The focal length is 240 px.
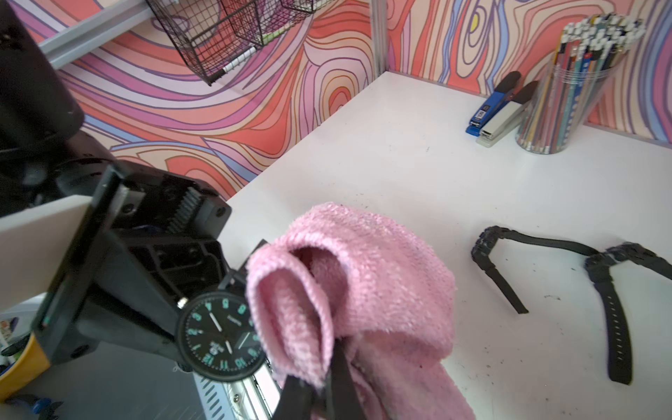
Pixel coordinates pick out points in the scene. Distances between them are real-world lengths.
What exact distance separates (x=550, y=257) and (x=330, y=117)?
58.7cm

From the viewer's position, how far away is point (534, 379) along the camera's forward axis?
29.5 centimetres

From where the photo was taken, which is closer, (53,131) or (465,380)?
(53,131)

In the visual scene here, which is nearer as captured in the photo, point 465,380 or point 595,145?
point 465,380

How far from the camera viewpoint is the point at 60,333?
11.5 centimetres

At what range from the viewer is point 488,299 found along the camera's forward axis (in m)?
0.354

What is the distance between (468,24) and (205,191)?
2.284ft

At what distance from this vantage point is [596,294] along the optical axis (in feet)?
1.062

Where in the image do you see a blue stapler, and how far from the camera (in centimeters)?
(487,109), 50.4 centimeters

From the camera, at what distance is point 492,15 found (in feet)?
1.668

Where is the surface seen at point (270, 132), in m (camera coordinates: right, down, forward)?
(-0.157, -0.210, 0.686)

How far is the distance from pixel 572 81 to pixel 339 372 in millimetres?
531

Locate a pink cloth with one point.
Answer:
(363,272)

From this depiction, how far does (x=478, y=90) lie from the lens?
0.618 metres

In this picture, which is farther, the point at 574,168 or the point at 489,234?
the point at 574,168

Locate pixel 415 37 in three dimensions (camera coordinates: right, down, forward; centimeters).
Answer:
(25.7, -45.4, 66.3)

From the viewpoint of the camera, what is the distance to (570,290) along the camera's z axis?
33.4 centimetres

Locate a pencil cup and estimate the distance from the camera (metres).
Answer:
[560,109], 0.397 metres

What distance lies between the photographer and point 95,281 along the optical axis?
114mm

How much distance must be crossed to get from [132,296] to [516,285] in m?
0.457
